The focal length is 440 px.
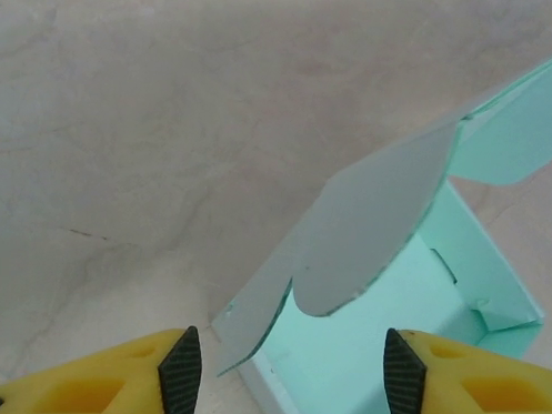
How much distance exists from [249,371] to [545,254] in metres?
0.247

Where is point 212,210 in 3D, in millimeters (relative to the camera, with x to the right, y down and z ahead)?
(-34, 2, 241)

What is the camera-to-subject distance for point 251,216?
0.247m

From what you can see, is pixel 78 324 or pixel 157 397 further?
pixel 78 324

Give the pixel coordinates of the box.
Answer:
(445, 292)

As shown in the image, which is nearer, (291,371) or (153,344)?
(153,344)

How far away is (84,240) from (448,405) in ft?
0.624

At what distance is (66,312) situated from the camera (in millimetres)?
198

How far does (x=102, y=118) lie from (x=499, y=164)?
0.701 ft

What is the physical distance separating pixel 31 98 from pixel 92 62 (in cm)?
4.0

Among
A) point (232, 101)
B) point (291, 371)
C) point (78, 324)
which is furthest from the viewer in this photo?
point (232, 101)

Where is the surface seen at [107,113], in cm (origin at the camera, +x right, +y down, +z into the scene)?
(-9.3, -5.2, 24.1)

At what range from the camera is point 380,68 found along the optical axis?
334mm

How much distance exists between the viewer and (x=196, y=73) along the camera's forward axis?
0.891 ft

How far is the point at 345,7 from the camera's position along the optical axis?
0.350m

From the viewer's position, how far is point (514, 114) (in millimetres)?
197

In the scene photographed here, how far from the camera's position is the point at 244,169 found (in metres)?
0.258

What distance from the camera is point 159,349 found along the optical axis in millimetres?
80
